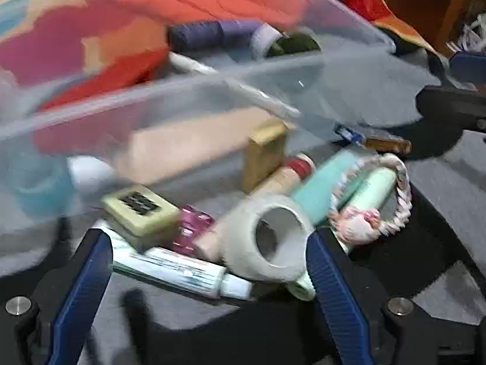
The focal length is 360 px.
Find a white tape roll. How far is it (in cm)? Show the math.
Location: (267, 231)
Endpoints: (260, 280), (274, 194)
Size in the image = √((274 - 260)² + (280 - 194)²) = 87 px
Real size ≈ 3.7 cm
Depth = focal length · real size / size in the image = 360 · 3.7 / 87 = 15.3 cm
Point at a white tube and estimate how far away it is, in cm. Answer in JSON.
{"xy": [157, 265], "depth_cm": 15.7}
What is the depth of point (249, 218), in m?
0.147
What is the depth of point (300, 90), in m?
0.182
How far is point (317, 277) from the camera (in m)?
0.103
